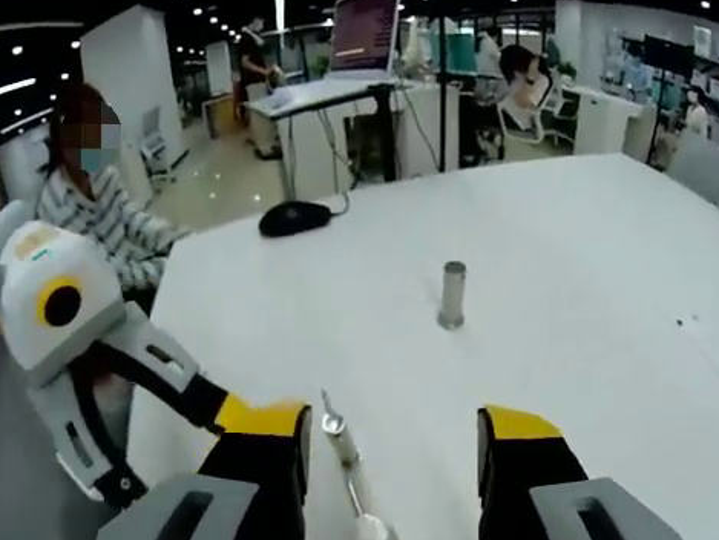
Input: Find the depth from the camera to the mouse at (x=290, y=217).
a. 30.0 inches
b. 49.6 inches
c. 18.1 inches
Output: c
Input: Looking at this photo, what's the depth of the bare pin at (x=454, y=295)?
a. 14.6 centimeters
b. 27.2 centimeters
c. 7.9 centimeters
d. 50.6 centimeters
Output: b
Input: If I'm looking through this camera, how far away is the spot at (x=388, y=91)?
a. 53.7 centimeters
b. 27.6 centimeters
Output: a
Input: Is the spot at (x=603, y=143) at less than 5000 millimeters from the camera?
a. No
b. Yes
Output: b
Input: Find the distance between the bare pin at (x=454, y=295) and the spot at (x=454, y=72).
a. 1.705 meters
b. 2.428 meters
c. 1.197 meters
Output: a
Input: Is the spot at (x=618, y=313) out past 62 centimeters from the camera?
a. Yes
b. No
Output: b
